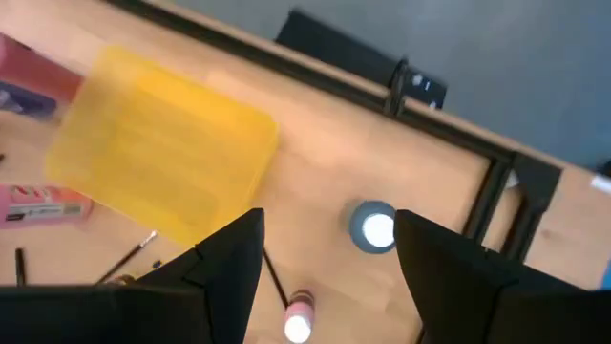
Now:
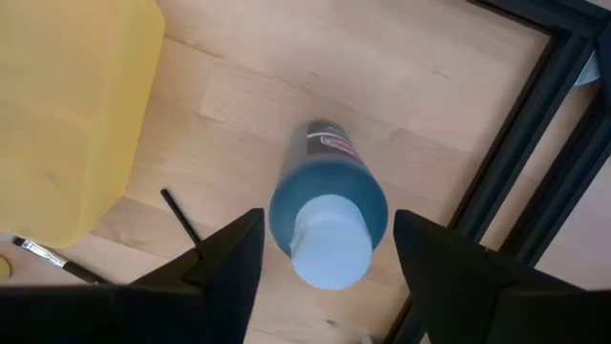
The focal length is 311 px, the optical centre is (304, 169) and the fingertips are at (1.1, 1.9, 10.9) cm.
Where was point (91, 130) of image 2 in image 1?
[220, 198]
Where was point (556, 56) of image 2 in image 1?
[493, 172]
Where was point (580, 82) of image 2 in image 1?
[509, 186]
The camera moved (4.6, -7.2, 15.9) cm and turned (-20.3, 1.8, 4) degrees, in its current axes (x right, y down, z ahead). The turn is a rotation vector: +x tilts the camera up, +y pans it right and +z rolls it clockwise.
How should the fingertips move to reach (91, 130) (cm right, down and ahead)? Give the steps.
Same point in image 1: (220, 198)
Lens distortion: small
Corrected for the turn = (220, 198) rotated by (20.3, -1.8, -4) degrees = (205, 92)
Parallax in x = 205 - 91 = 114 px
Pixels from centre = 205 - 304 = -99 px
Depth = (focal length * move right - pixels from centre * move ahead) / parallax = (311 * 4.6 - (-99) * 15.9) / 114 = (1430.6 - (-1574.1)) / 114 = 3004.7 / 114 = 26.4 cm
Right of the camera: about -18.3 cm
Down from the camera: about -3.4 cm
From the fingertips = (right, down, depth) - fingertips = (-18.3, -3.4, 26.4) - (1.1, 1.9, 10.9) = (-19.4, -5.3, 15.5) cm
Between the fingers? no
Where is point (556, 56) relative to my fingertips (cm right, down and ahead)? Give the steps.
Same point in image 1: (493, 172)
Lens distortion: small
Corrected for the turn = (493, 172) rotated by (20.3, -1.8, -4) degrees = (488, 44)
Parallax in x = 488 - 556 = -68 px
Pixels from centre = 488 - 304 = 184 px
Depth = (focal length * move right - pixels from centre * move ahead) / parallax = (311 * 4.6 - 184 * 15.9) / (-68) = (1430.6 - 2925.6) / (-68) = -1495 / (-68) = 22.0 cm
Right of the camera: about 18.0 cm
Down from the camera: about -8.1 cm
From the fingertips = (right, down, depth) - fingertips = (18.0, -8.1, 22.0) - (1.1, 1.9, 10.9) = (16.9, -10.0, 11.1) cm
Between the fingers? no
